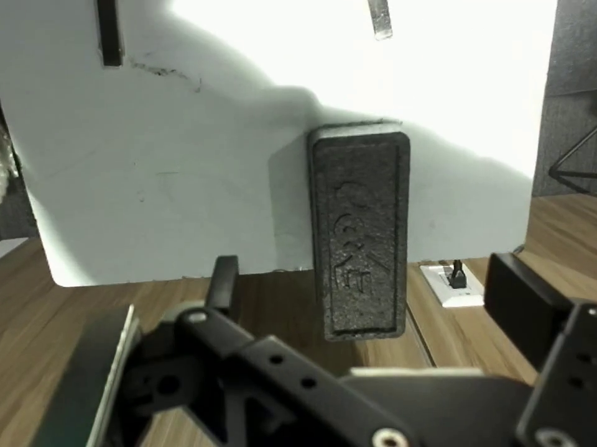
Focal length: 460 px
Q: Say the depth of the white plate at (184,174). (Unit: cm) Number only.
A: 26.5
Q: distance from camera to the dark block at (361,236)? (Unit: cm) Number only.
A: 24.8
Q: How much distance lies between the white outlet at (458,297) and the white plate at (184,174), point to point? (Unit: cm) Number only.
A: 62.6
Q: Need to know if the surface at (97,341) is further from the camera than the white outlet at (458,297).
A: no
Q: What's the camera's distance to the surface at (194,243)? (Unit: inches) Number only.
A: 11.0
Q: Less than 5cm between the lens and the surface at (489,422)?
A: no
